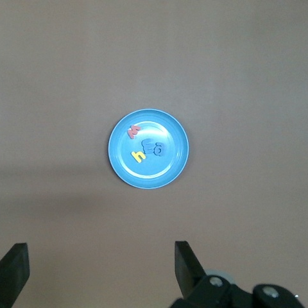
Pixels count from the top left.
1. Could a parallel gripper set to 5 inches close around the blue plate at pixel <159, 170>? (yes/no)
no
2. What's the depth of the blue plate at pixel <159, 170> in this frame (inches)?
24.9 inches
